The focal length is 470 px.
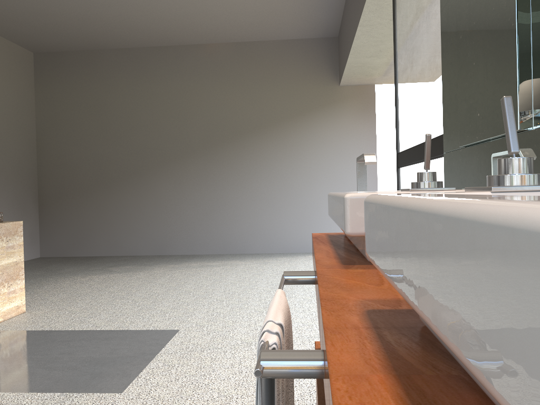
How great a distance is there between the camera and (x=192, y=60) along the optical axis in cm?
667

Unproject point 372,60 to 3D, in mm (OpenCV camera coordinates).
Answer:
(1152, -1544, 5252)

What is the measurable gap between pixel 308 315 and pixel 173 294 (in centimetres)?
137

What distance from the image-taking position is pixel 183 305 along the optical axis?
3.64 m

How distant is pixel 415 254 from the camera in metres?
0.33

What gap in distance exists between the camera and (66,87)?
6.82m

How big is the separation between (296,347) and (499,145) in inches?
69.6

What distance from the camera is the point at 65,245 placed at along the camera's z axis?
6.85 meters

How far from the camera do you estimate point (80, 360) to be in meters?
2.47

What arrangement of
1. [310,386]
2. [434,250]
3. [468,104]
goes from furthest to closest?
1. [310,386]
2. [468,104]
3. [434,250]

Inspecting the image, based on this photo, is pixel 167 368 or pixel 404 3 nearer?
pixel 167 368

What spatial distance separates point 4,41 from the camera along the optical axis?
620cm

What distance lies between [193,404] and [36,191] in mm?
5884

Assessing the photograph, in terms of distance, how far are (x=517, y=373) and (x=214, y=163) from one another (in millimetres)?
6575

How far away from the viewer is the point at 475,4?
124 centimetres

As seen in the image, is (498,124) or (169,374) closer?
(498,124)

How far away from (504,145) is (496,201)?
1047 mm

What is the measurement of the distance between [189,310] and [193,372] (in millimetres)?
1225

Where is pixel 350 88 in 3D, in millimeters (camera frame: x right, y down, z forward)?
(1125, -1522, 6500)

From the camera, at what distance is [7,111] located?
621cm

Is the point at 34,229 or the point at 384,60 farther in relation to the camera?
the point at 34,229

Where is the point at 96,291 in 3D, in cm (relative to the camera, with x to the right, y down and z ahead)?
(-159, 86, 428)

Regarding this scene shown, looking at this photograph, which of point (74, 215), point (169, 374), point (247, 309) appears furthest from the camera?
point (74, 215)
